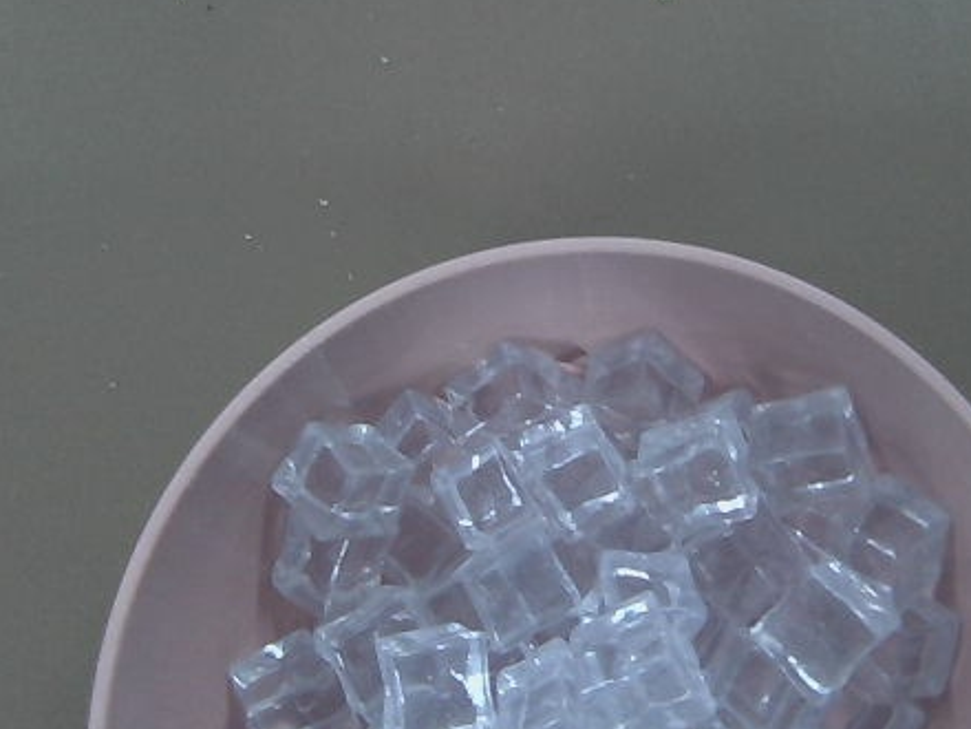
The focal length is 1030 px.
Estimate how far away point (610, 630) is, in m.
0.238
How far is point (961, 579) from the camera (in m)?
0.240
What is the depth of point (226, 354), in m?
0.307
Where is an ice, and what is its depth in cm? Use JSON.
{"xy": [438, 663], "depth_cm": 23.2}
